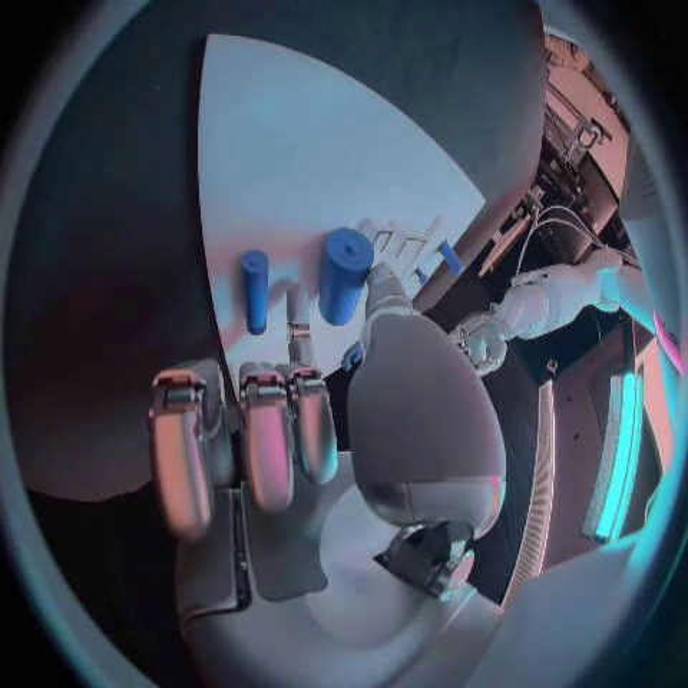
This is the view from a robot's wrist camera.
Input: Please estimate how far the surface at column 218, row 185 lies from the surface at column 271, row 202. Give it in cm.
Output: 2.9 centimetres.
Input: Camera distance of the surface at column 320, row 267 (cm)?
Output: 14.6 centimetres.
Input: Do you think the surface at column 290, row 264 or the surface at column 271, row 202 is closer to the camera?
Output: The surface at column 271, row 202.
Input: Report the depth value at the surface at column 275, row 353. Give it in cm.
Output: 20.1 centimetres.
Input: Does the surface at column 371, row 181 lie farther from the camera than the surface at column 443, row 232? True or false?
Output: False.
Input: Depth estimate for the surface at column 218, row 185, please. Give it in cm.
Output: 6.4 centimetres.
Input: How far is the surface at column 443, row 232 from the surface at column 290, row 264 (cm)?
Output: 22.1 centimetres.
